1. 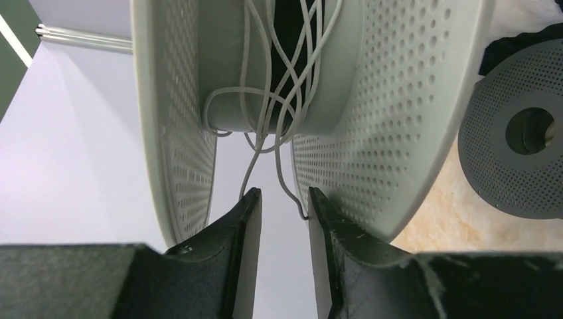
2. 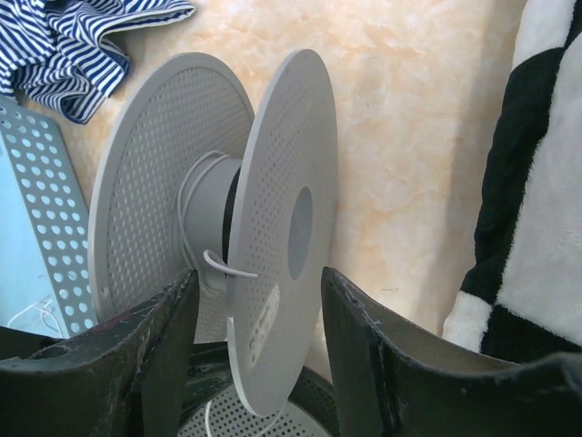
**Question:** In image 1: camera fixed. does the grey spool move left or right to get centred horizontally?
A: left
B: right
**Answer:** A

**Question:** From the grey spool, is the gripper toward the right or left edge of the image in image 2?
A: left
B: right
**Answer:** B

